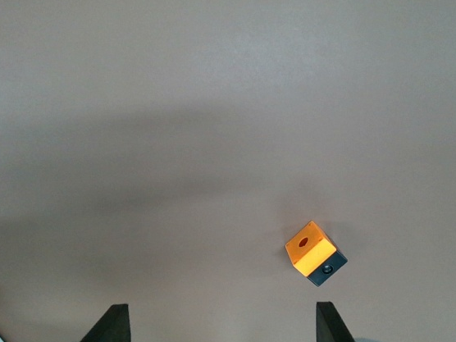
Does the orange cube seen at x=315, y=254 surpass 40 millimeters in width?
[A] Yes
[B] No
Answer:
[A] Yes
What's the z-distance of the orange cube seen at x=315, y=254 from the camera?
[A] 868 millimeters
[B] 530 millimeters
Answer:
[B] 530 millimeters
